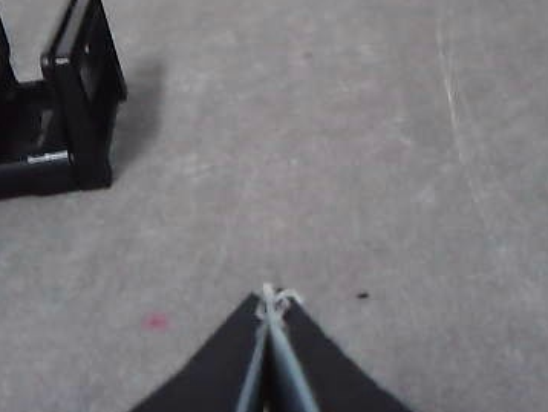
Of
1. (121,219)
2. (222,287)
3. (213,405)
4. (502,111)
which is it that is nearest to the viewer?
(213,405)

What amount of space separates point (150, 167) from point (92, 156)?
0.04 metres

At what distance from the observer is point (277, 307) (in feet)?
0.40

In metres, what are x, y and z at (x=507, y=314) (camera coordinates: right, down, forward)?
(0.093, 0.043, 0.276)

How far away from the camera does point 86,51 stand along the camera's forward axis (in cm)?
39.0

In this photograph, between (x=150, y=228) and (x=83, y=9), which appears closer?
(x=150, y=228)

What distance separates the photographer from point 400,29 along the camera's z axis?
0.51m

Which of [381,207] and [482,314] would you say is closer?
[482,314]

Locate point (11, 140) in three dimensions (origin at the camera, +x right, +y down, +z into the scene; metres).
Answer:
(-0.157, -0.040, 0.413)

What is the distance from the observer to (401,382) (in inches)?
10.12

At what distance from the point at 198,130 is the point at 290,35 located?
14.4 centimetres

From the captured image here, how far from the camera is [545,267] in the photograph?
0.29 metres

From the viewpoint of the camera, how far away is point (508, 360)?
259 mm

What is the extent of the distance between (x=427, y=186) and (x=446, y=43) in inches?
6.68

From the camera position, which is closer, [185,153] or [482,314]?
[482,314]

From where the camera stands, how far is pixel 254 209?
0.35 m

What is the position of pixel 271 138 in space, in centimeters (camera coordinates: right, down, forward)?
(-0.1, -4.0, 40.6)

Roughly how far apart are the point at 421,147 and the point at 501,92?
76 mm

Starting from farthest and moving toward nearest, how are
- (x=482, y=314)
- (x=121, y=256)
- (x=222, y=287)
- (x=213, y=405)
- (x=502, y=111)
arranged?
(x=502, y=111)
(x=121, y=256)
(x=222, y=287)
(x=482, y=314)
(x=213, y=405)

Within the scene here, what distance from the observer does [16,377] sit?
0.28m

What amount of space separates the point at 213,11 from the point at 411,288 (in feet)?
1.21

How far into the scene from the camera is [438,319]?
0.28 meters
